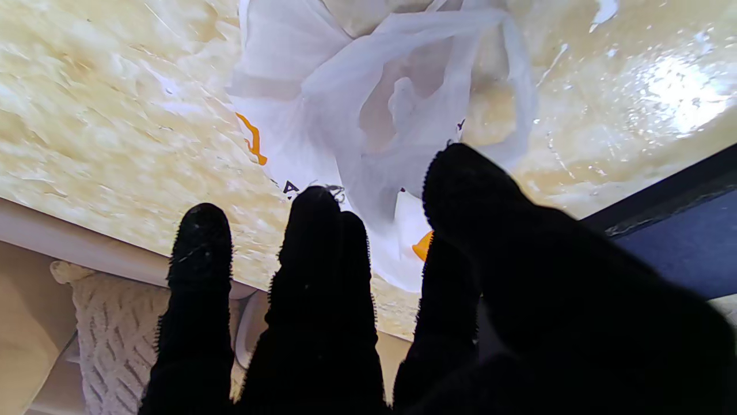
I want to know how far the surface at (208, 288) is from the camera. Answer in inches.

4.0 in

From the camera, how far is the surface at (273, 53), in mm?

175 mm

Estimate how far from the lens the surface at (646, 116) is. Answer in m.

0.170 m

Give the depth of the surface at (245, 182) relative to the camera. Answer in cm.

28.5 cm

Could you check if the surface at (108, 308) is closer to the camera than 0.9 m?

yes

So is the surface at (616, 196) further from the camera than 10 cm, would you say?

yes

